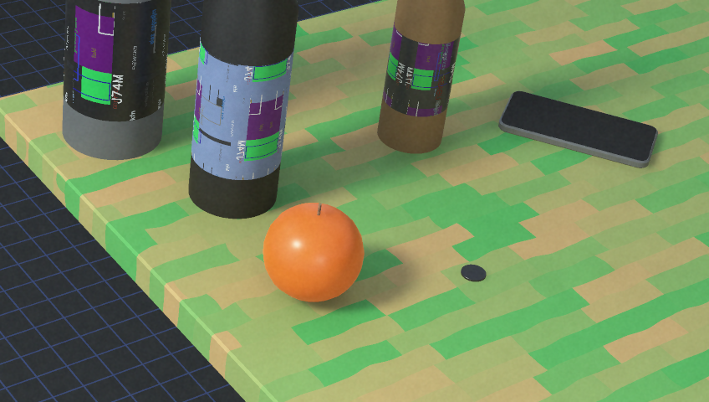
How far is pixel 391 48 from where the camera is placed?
151.4cm

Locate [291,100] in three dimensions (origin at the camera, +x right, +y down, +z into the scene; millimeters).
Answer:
(-59, -94, 1600)

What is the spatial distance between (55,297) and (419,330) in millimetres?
1211

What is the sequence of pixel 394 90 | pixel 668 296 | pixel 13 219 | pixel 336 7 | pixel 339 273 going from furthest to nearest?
pixel 336 7
pixel 13 219
pixel 394 90
pixel 668 296
pixel 339 273

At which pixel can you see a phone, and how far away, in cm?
[578, 129], 160.4 cm

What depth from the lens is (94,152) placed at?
4.860ft

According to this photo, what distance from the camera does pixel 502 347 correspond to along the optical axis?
1342 millimetres

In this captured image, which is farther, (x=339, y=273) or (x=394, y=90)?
(x=394, y=90)

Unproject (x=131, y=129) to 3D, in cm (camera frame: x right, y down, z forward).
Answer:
(-19.2, -6.2, 147.2)

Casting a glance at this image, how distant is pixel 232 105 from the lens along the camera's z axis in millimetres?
1372

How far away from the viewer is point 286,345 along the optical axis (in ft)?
4.30

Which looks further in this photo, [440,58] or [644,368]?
[440,58]

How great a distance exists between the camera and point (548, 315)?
1.38 meters

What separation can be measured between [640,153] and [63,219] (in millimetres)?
1250

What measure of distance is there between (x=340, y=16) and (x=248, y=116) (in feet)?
1.28

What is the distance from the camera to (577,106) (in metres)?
1.64

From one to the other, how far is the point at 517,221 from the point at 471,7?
37.9cm

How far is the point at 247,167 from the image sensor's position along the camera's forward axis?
140.7 centimetres
